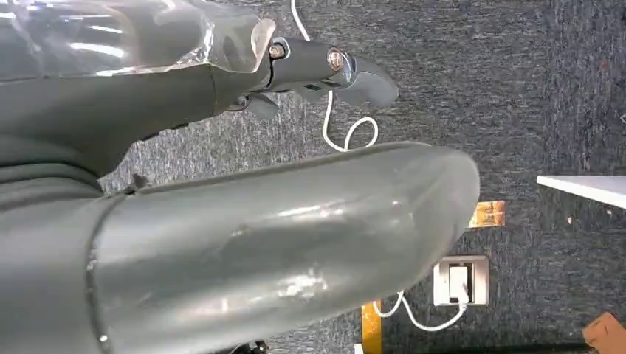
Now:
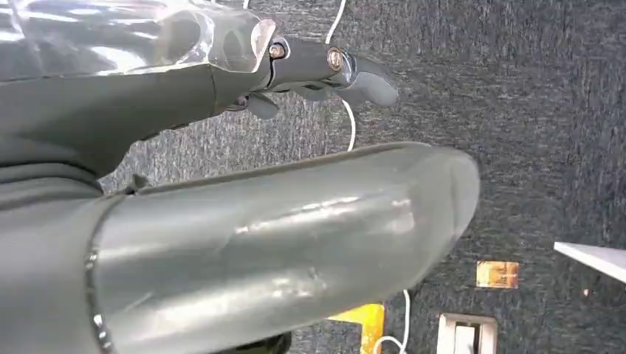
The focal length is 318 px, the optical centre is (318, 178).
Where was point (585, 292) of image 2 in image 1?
[569, 220]
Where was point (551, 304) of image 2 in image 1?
[538, 236]
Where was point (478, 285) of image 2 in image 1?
[468, 226]
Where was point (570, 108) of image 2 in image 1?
[544, 41]
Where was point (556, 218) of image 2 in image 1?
[538, 153]
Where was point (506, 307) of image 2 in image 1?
[496, 244]
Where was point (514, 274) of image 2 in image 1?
[501, 212]
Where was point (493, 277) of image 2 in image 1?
[481, 217]
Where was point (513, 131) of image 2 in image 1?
[489, 71]
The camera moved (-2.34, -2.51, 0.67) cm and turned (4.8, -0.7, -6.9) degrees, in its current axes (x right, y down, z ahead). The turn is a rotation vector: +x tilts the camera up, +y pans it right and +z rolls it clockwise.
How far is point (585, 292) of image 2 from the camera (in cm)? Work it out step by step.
In image 1: (569, 220)
Lens distortion: small
Without the rotation = (569, 220) rotated by (-4.8, 0.7, 6.9) degrees = (571, 279)
Shift in x = 571 - 585 = -14 px
Pixels from centre = 571 - 318 = 253 px
Depth = (focal length * move right - pixels from centre * move ahead) / shift = (318 * (-2.34) - 253 * 0.67) / (-14) = (-744.12 - 169.51) / (-14) = -913.63 / (-14) = 65.3 cm
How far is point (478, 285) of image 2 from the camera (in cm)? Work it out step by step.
In image 1: (468, 226)
Lens distortion: small
Without the rotation = (468, 226) rotated by (-4.8, 0.7, 6.9) degrees = (467, 272)
Shift in y = 272 - 285 = -13 px
Pixels from centre = 272 - 178 = 94 px
Depth = (focal length * move down - pixels from centre * move ahead) / shift = (318 * (-2.51) - 94 * 0.67) / (-13) = (-798.18 - 62.98) / (-13) = -861.16 / (-13) = 66.2 cm
